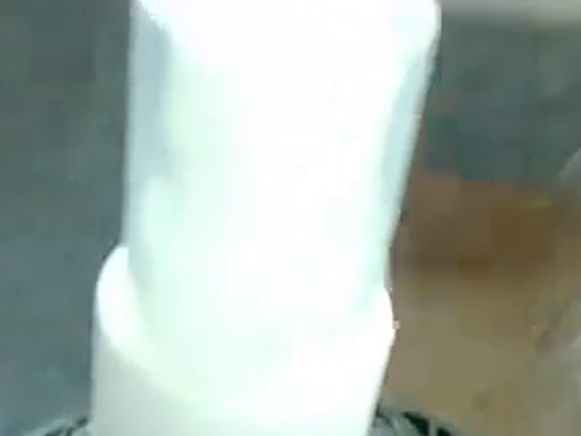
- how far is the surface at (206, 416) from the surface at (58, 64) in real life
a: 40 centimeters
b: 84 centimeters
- a: 40 centimeters
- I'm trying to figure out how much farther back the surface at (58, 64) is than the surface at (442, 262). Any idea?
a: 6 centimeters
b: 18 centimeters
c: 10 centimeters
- c: 10 centimeters
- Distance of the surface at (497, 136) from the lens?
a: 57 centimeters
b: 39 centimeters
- b: 39 centimeters
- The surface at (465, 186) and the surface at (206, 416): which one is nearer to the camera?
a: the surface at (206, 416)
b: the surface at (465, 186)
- a: the surface at (206, 416)
